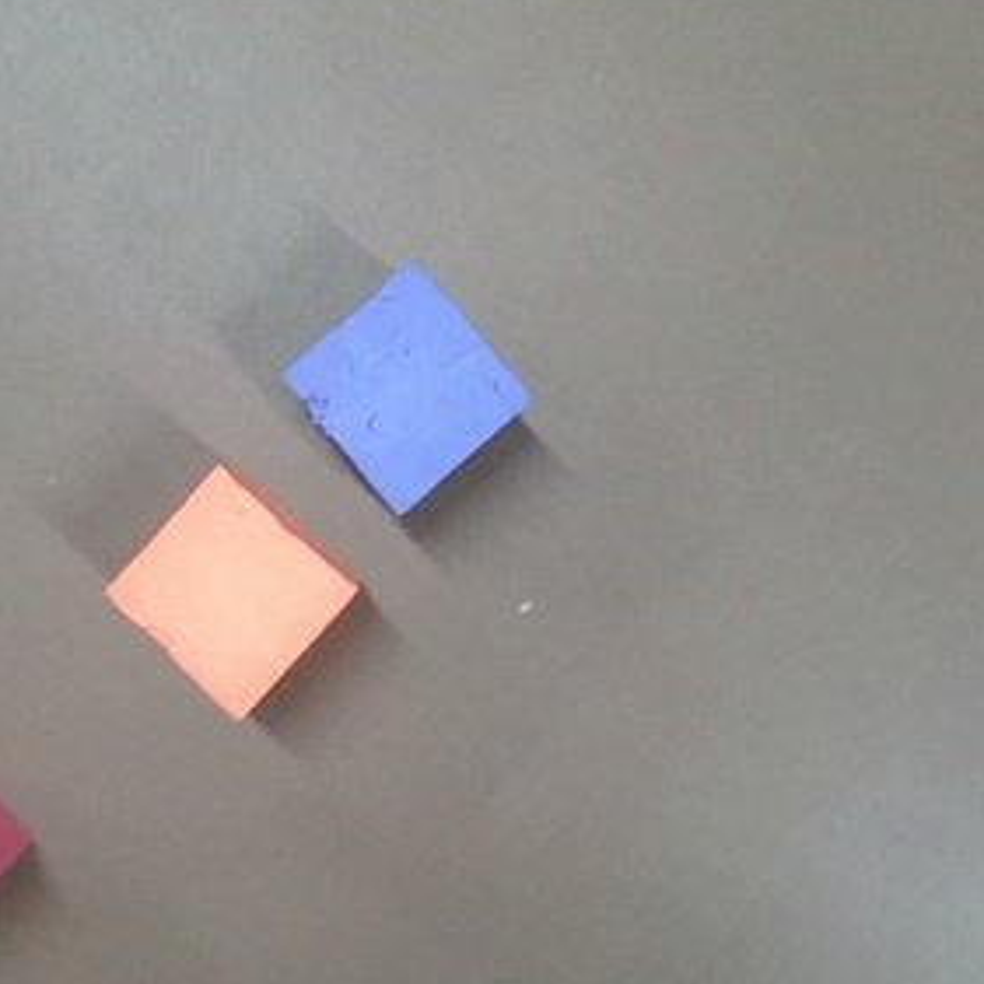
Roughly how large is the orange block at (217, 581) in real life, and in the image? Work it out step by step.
Physical span: about 6.2 cm
Opposite edges: (161, 531), (300, 655)
Span in the image = sqrt((300 - 161)^2 + (655 - 531)^2) = 186 px
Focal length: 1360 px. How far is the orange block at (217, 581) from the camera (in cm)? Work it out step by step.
Depth = focal length * physical span / span in the image = 1360 * 6.2 / 186 = 45.3 cm
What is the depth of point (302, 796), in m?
0.516
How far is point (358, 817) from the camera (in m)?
0.516
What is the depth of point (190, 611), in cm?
45.3
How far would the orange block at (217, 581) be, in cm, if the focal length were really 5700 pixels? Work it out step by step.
Depth = focal length * physical span / span in the image = 5700 * 6.2 / 186 = 190.0 cm
